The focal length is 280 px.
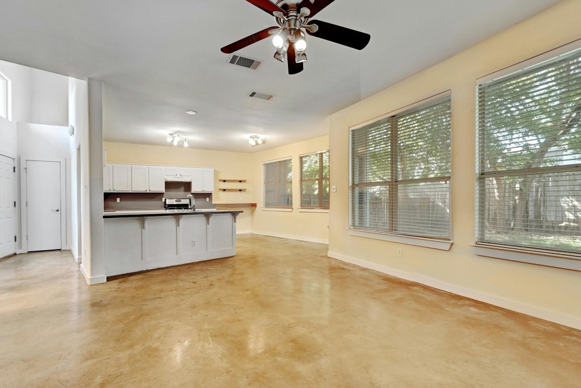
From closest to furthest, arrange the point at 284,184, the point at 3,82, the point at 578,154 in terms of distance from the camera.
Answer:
the point at 578,154 < the point at 3,82 < the point at 284,184

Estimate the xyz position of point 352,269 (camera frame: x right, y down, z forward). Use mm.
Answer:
(1025, 1260, 4741)

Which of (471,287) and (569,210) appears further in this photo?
(471,287)

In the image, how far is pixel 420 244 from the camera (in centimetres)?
393

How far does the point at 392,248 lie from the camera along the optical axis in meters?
4.38

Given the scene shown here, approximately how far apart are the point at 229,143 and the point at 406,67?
557cm

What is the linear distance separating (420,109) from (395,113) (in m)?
0.40

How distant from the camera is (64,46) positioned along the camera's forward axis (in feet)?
9.98

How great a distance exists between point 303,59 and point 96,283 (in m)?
3.93

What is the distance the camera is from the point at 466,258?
11.1 feet

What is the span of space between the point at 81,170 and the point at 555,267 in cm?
616

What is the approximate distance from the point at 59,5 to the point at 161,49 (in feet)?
3.06

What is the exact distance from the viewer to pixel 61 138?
21.2ft

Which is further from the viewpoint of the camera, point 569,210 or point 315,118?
point 315,118

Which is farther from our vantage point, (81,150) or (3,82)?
(3,82)

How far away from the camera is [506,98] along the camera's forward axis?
3107 millimetres

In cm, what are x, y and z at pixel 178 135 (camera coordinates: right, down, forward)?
(-283, -144, 707)

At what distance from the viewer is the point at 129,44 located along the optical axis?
121 inches

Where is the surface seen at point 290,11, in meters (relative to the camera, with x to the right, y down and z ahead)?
(-0.01, -1.34, 2.16)

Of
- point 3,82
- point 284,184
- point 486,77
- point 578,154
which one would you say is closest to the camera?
point 578,154

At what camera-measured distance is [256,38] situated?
94.6 inches

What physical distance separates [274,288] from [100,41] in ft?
11.3

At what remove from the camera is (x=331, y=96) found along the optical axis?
475 centimetres
